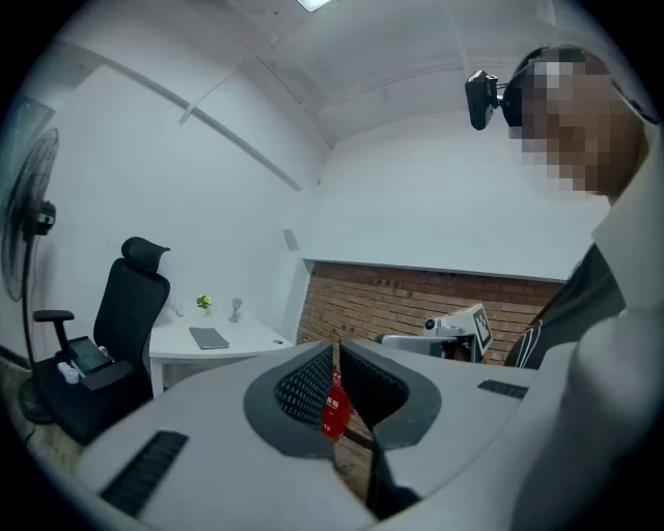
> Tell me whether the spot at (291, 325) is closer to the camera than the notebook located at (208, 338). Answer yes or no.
No.
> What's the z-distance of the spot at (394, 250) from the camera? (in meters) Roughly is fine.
1.01 meters.
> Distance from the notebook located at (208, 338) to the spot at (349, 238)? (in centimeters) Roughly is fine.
114 centimeters.
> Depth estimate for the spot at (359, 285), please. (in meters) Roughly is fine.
1.23 meters.
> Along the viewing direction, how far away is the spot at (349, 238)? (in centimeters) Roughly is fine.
124 centimeters.
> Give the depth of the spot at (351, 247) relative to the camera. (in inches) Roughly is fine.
48 inches.
